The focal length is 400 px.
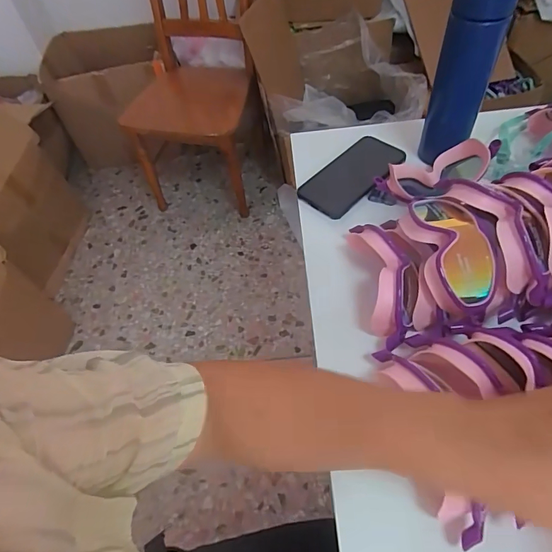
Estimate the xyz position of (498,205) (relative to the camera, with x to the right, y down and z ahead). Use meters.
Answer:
(0.210, -0.068, 0.367)

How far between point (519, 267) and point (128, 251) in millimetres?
1366

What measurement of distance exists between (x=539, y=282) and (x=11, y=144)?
4.418ft

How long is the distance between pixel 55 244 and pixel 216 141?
715 mm

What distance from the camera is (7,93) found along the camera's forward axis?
5.019 ft

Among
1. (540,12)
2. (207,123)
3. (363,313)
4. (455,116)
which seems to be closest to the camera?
(363,313)

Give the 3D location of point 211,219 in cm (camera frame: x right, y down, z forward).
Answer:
(-24.9, -22.3, 153.7)

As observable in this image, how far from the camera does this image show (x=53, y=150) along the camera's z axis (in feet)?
5.41

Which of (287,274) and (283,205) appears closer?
(287,274)

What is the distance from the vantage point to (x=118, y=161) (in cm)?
166.0

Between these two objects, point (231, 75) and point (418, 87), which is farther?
point (231, 75)

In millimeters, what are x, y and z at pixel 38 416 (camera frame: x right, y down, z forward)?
(-134, 78, 234)

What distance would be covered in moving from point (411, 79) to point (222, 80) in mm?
678

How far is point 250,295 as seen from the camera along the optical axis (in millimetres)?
1320

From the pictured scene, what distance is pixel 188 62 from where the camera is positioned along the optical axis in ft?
4.78

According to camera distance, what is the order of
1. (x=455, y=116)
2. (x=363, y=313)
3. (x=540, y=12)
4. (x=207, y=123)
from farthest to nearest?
(x=207, y=123) > (x=540, y=12) > (x=455, y=116) > (x=363, y=313)

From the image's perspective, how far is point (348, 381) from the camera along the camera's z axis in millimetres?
312

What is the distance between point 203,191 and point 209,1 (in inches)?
29.26

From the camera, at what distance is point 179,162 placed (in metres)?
1.73

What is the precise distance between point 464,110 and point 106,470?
1.736 feet

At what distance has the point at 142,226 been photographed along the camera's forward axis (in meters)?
1.54

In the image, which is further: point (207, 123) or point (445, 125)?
point (207, 123)

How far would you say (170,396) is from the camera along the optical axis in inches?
11.56
